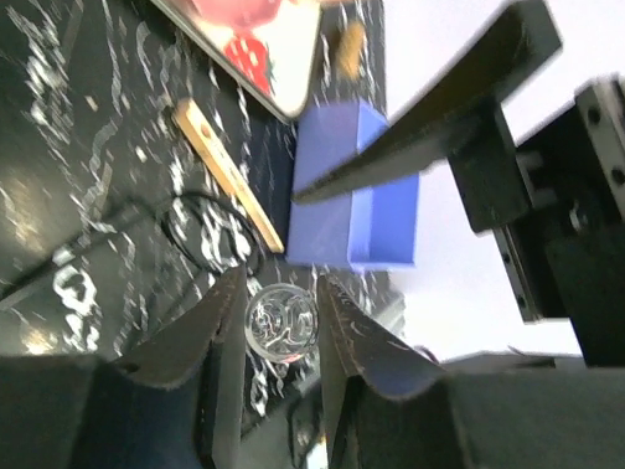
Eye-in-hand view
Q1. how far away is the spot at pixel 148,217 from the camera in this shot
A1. Around 0.337 meters

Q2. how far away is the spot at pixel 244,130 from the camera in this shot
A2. Around 0.434 meters

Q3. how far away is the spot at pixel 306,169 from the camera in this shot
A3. Around 0.502 meters

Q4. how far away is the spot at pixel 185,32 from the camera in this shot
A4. Around 0.343 meters

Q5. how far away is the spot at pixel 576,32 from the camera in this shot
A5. Around 0.685 meters

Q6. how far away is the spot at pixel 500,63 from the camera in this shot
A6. Around 0.155 meters

